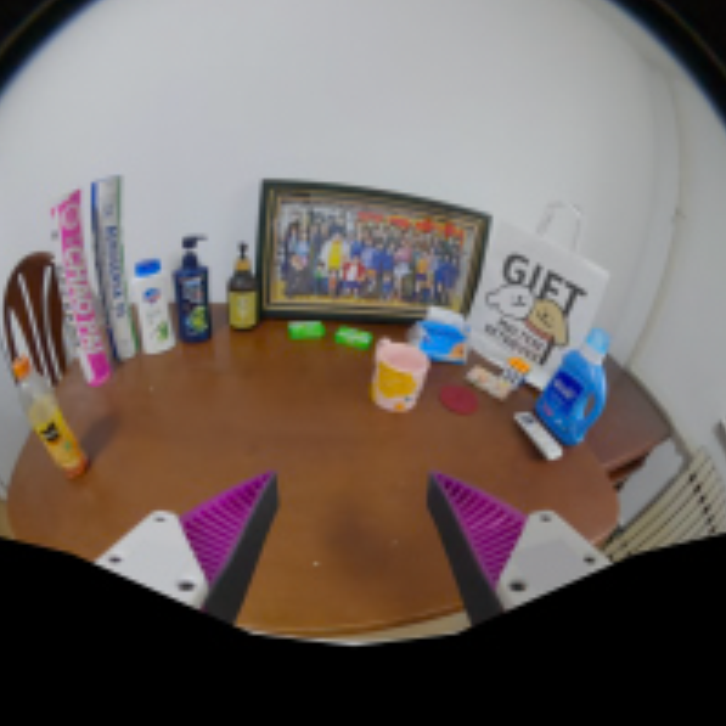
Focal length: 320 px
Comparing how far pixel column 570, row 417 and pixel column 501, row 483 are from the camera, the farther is pixel column 570, row 417.
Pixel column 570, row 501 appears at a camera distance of 18 inches.
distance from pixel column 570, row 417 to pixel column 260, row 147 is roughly 37 inches
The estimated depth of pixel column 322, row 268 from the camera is 31 inches.
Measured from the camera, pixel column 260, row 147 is 25 inches away.
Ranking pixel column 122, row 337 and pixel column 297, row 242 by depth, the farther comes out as pixel column 297, row 242.
